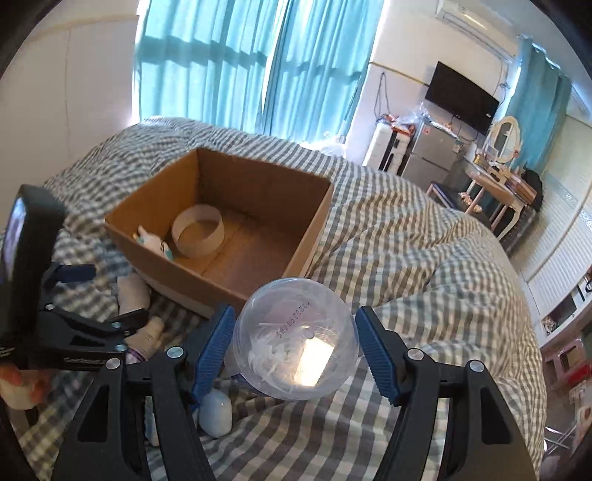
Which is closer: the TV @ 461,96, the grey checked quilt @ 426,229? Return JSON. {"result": "grey checked quilt"}
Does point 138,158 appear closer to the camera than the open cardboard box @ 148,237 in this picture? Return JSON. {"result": false}
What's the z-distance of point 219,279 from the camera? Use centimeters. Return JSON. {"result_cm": 28.7}
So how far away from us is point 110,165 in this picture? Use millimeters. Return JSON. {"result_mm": 318}
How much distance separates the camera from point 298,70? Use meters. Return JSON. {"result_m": 1.760}
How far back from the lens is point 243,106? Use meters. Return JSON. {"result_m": 1.620}
